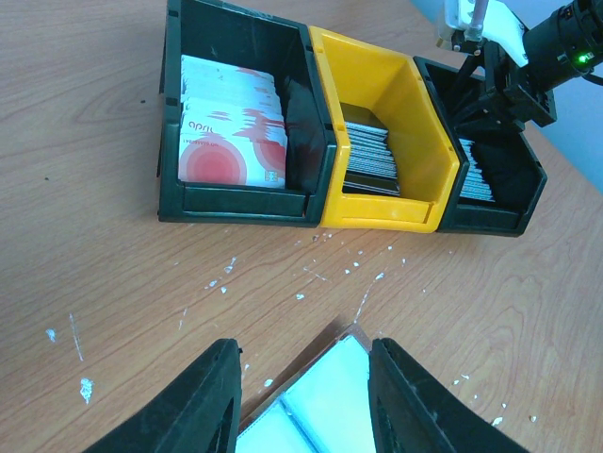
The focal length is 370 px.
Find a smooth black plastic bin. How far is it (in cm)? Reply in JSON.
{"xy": [220, 32], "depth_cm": 32.4}
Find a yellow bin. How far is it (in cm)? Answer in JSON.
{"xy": [378, 79], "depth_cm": 39.3}
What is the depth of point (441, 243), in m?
0.378
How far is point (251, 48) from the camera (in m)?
0.341
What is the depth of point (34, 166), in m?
0.258
